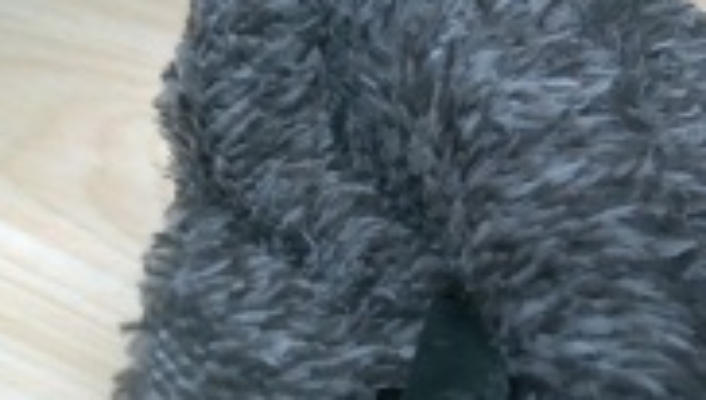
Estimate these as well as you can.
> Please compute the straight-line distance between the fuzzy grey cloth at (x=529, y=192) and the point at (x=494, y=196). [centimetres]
approx. 0.4 cm
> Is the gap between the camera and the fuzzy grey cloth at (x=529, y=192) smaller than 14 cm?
yep
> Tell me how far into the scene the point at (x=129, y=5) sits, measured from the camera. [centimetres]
approx. 22.2 cm
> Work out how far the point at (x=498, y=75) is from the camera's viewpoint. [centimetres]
approx. 9.8 cm
